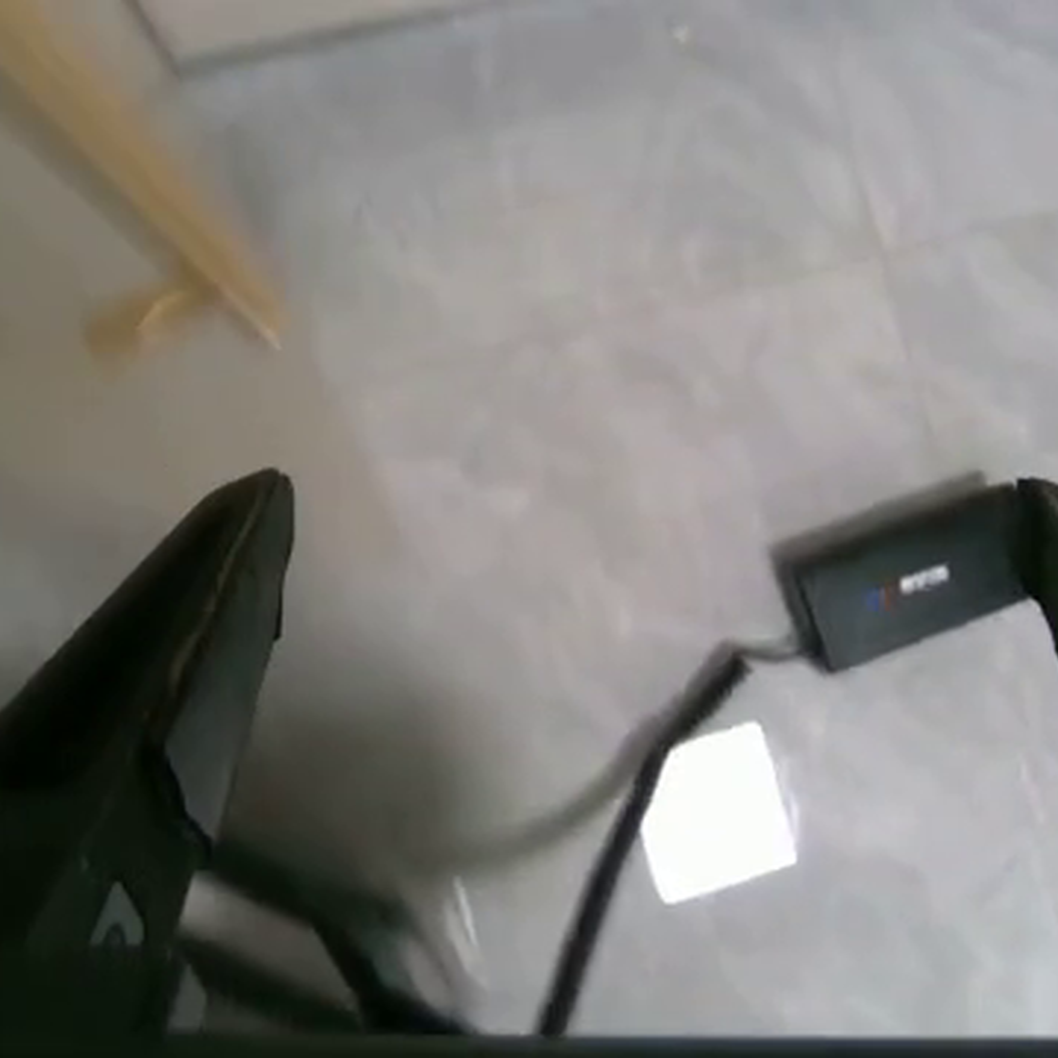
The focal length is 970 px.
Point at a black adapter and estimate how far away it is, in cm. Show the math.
Pixel: (894, 574)
Endpoints: (887, 506), (935, 633)
Size in pixels = sqrt((935 - 887)^2 + (633 - 506)^2) = 136 px
True size: about 10.9 cm
Distance = focal length * true size / size in pixels = 970 * 10.9 / 136 = 77.7 cm
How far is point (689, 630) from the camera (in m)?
0.783
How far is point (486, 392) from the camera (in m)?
0.781
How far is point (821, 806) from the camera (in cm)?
79.8
